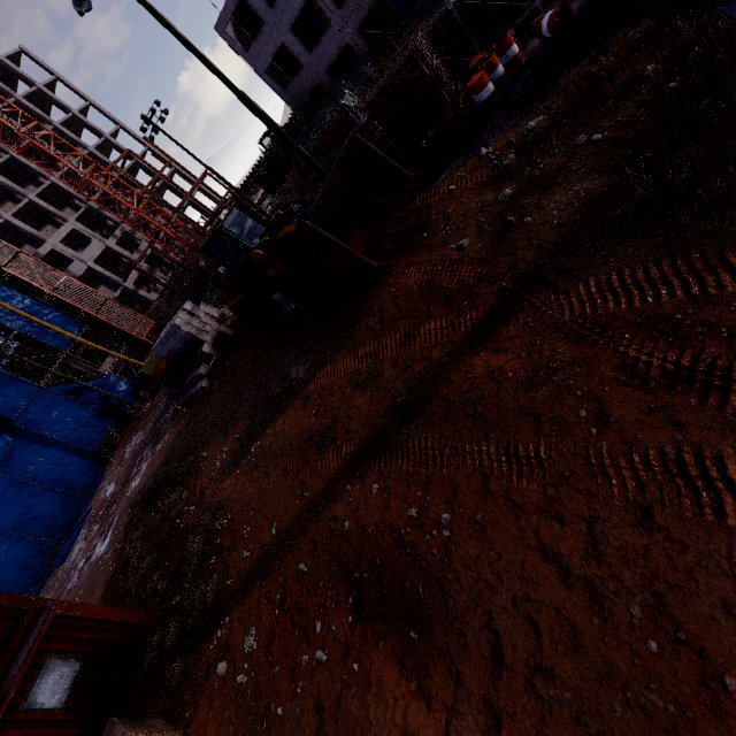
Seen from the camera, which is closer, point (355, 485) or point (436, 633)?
point (436, 633)

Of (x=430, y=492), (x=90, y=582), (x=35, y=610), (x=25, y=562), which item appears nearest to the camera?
(x=430, y=492)

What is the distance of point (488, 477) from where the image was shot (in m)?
5.18

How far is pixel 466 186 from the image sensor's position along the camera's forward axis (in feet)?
31.9

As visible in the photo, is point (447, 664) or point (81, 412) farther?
point (81, 412)

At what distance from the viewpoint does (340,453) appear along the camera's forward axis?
26.1ft

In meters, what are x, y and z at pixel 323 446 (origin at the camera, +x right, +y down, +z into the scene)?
(-1.02, 1.82, 8.51)

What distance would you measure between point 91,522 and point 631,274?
34385mm

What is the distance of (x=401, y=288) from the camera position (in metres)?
9.22

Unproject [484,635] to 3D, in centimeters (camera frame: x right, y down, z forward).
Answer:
(134, 308, 423)

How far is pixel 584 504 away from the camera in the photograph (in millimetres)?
4141

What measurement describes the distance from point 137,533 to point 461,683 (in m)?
16.4

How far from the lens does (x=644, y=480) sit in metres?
3.84

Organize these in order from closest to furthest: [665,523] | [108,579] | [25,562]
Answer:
1. [665,523]
2. [108,579]
3. [25,562]

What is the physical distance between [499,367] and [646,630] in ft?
11.4

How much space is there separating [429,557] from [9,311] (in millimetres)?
45923

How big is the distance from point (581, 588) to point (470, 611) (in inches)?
53.4

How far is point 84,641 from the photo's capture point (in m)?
9.42

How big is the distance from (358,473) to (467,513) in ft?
8.65

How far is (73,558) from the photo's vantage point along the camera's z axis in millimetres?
24391

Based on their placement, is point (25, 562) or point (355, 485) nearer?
point (355, 485)

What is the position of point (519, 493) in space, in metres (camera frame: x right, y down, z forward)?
(1.95, 1.62, 4.74)

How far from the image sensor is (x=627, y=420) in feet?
13.9
